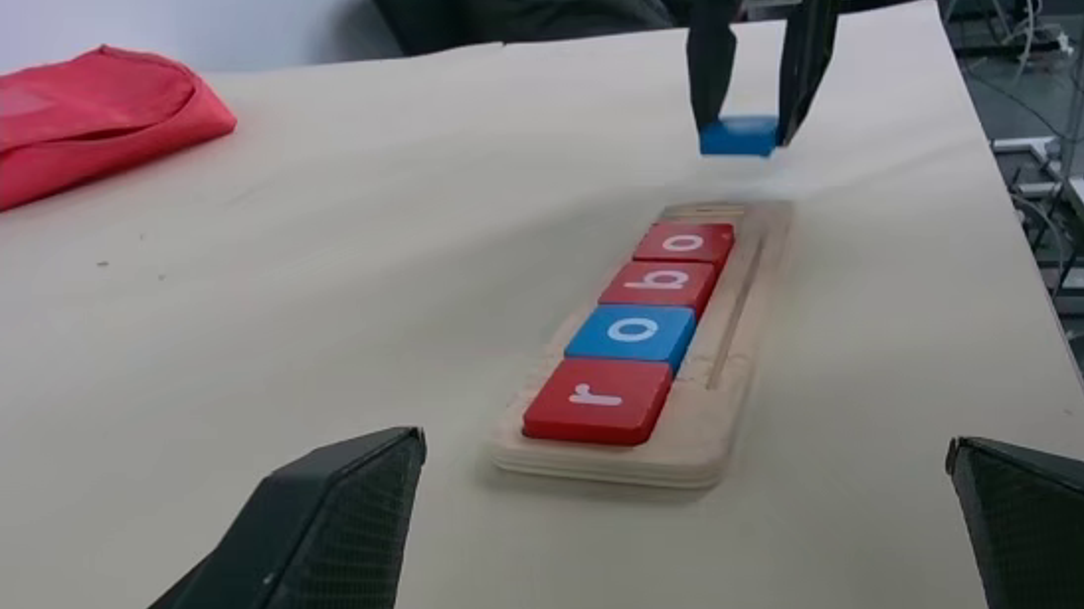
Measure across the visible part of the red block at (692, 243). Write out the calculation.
True span ≈ 3.0 cm
Edge pixels: (642, 242), (733, 245)
Span in pixels = sqrt((733 - 642)^2 + (245 - 242)^2) = 91 px
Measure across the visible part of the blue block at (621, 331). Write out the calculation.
True span ≈ 3.0 cm
Edge pixels: (584, 326), (690, 341)
Span in pixels = sqrt((690 - 584)^2 + (341 - 326)^2) = 107 px
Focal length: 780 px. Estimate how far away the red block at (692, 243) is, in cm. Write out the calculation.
Depth = focal length * true span / span in pixels = 780 * 3.0 / 91 = 25.7 cm
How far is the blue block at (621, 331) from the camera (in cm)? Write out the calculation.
Depth = focal length * true span / span in pixels = 780 * 3.0 / 107 = 21.9 cm
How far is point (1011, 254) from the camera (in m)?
0.243
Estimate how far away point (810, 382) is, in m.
0.197
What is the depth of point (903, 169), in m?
0.310
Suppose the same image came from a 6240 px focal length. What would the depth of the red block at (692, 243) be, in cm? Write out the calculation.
Depth = focal length * true span / span in pixels = 6240 * 3.0 / 91 = 205.7 cm
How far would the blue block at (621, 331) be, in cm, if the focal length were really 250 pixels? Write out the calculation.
Depth = focal length * true span / span in pixels = 250 * 3.0 / 107 = 7.0 cm
